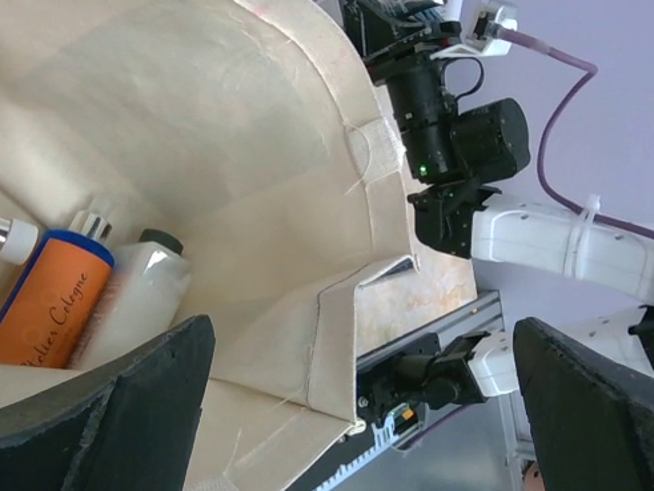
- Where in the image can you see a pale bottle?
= (x=141, y=285)
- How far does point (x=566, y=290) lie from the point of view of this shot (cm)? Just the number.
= 83.6
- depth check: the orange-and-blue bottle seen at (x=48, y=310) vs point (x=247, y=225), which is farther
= point (x=247, y=225)
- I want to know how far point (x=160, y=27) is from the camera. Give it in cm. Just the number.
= 31.9
